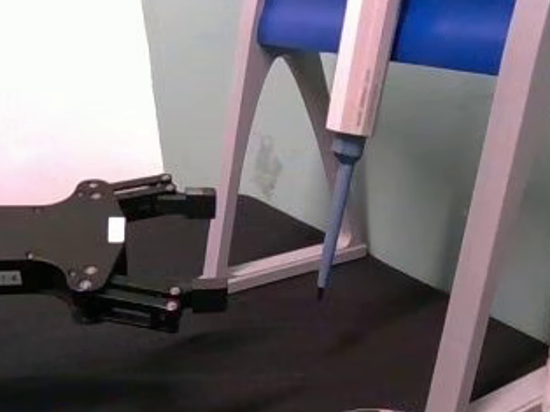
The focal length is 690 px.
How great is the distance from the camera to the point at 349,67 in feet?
1.343

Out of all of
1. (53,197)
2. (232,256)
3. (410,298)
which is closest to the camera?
(410,298)

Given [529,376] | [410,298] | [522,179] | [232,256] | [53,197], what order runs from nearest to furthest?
[522,179], [529,376], [410,298], [232,256], [53,197]

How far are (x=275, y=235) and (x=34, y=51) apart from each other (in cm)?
50.0

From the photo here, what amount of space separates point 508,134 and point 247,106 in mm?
274

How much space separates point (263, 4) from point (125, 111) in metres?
0.586

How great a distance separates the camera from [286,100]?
759mm

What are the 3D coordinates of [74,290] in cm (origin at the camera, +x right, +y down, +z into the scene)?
(-9.5, 4.1, 34.1)

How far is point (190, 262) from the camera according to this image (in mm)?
672

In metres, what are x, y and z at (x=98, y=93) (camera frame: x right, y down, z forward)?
(-0.254, -0.160, 1.072)

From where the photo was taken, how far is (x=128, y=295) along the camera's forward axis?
34.5 centimetres

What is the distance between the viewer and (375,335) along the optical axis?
1.663 ft

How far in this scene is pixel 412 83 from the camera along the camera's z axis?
0.573 metres

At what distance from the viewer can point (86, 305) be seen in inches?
13.69

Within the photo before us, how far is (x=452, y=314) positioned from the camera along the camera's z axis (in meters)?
0.357

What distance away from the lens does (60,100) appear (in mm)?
1053

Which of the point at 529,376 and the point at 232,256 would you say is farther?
the point at 232,256

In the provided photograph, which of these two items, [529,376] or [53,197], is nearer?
[529,376]

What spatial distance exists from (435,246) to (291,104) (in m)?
0.249

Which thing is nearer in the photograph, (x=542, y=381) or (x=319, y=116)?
(x=542, y=381)

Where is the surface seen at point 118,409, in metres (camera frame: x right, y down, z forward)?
(-0.098, 0.128, 0.433)

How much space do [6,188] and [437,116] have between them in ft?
2.362

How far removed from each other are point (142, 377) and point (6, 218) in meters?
0.152
